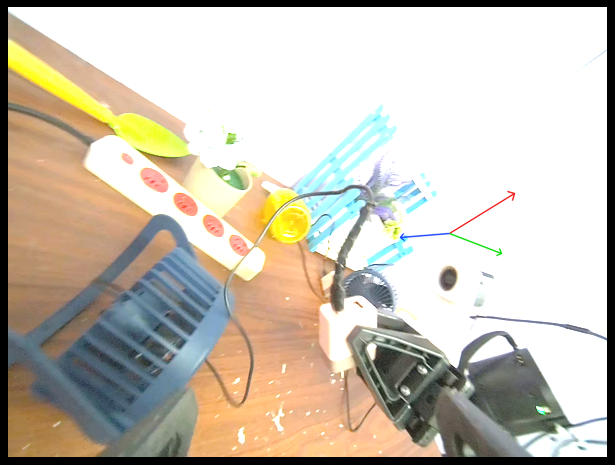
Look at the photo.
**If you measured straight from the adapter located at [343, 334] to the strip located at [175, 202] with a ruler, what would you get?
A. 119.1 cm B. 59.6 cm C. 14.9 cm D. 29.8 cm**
D. 29.8 cm

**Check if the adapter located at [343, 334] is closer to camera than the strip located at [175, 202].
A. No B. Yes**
B. Yes

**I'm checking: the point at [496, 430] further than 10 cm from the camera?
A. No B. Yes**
A. No

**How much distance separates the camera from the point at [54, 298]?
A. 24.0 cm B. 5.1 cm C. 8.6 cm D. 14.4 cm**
A. 24.0 cm

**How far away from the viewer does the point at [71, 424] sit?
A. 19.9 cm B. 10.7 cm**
A. 19.9 cm

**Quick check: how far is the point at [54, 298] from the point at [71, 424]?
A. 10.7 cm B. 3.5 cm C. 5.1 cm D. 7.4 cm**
A. 10.7 cm

